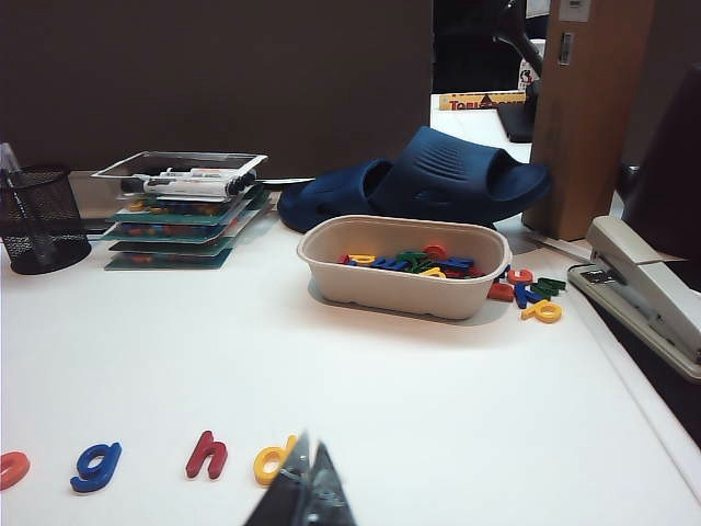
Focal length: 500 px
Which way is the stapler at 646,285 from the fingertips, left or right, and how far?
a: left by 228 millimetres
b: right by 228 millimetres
b: right by 228 millimetres

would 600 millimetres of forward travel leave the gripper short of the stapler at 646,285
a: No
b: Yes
a: No

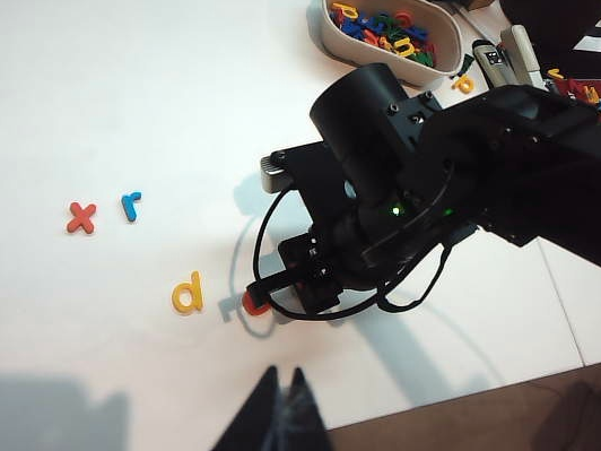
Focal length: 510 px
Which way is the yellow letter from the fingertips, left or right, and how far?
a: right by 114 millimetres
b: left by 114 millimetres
b: left by 114 millimetres

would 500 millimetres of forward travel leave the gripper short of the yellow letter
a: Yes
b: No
b: No

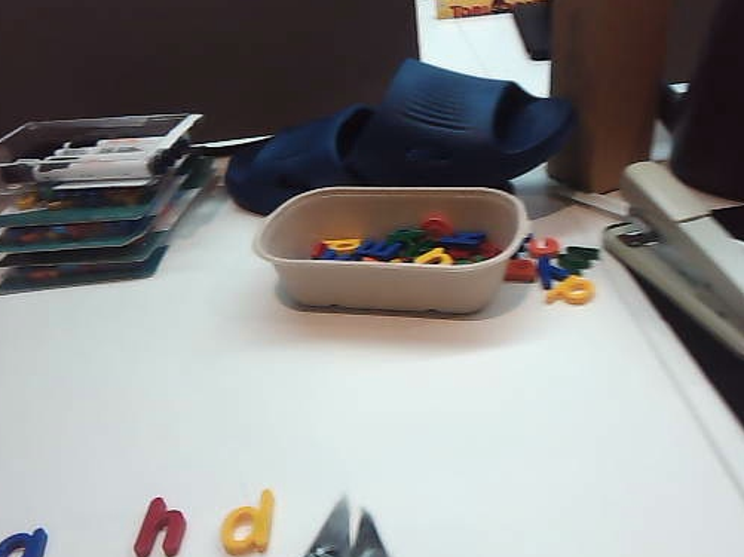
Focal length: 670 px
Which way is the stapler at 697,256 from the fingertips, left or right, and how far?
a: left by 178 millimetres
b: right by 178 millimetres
b: right by 178 millimetres

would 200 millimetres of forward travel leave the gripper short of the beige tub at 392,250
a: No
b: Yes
b: Yes

